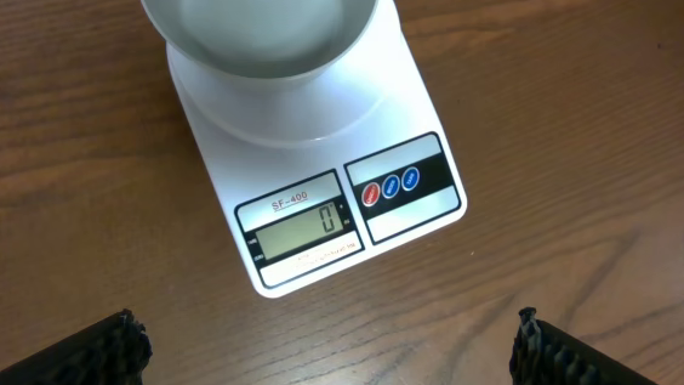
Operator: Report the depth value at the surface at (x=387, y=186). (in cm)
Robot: 25.7
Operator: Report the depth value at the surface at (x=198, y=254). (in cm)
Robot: 25.1
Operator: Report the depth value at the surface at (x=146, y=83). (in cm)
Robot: 26.0
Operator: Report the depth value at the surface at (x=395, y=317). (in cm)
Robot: 26.6
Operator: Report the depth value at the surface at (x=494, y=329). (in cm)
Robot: 27.6
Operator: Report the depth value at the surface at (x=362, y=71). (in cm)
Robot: 24.4
